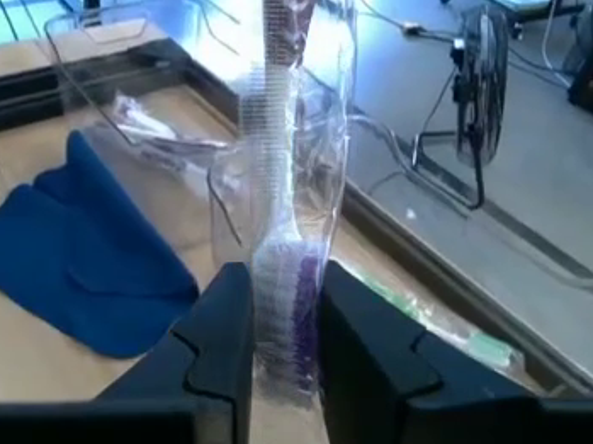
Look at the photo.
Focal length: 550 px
Prompt: Fingertips to the purple handle at (288, 315): how far? Answer in a sentence.
Response: The purple handle at (288, 315) is 13 mm away.

